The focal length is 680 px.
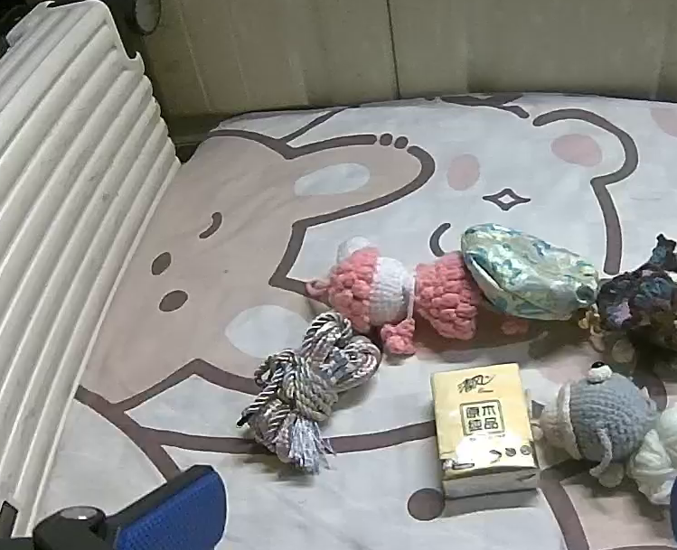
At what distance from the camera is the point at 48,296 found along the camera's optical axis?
470 mm

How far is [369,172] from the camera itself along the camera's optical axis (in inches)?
23.21

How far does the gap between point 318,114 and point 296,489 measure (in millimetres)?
393

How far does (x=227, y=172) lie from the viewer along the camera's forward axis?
633mm

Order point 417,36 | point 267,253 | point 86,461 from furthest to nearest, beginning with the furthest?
point 417,36
point 267,253
point 86,461

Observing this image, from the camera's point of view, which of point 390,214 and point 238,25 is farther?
point 238,25

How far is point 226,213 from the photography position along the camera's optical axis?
588mm

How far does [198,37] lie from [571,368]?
474mm

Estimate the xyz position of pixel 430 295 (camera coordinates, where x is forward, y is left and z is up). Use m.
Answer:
(0.428, -0.059, -0.013)

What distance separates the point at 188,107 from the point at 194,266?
0.24 m

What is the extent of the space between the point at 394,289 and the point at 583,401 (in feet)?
0.48

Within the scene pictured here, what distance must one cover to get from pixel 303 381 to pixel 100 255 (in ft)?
0.78

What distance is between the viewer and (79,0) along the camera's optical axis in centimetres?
52.9

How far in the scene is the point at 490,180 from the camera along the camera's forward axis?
555mm

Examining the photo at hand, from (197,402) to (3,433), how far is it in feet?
0.46

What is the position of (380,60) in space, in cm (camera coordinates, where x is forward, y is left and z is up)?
(63.3, -3.6, 20.9)

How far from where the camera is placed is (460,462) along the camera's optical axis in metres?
0.35

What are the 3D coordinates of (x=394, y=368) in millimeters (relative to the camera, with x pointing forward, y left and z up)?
(438, -36, -61)

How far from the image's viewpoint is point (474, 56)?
613 mm

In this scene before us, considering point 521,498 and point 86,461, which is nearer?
point 521,498

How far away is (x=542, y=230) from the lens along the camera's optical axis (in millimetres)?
504

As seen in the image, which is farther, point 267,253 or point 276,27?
point 276,27

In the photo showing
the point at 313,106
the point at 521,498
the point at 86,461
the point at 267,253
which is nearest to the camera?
the point at 521,498
